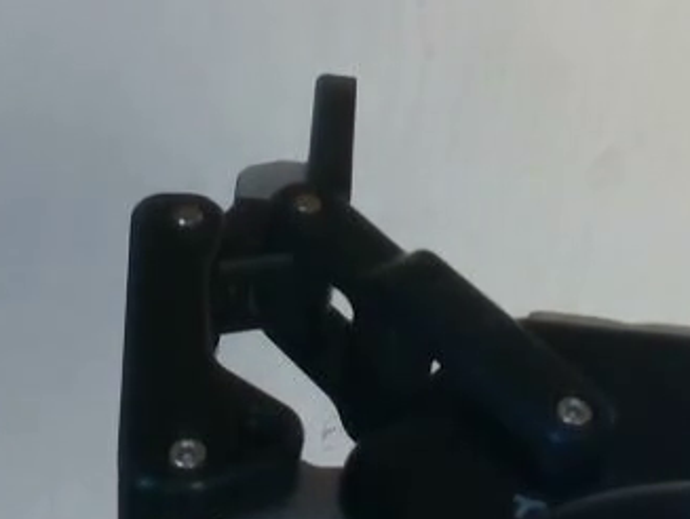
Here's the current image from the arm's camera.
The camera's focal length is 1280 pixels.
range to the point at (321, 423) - 573mm
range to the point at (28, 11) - 491mm
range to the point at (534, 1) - 470mm
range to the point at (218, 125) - 507mm
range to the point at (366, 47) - 485mm
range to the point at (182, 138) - 511mm
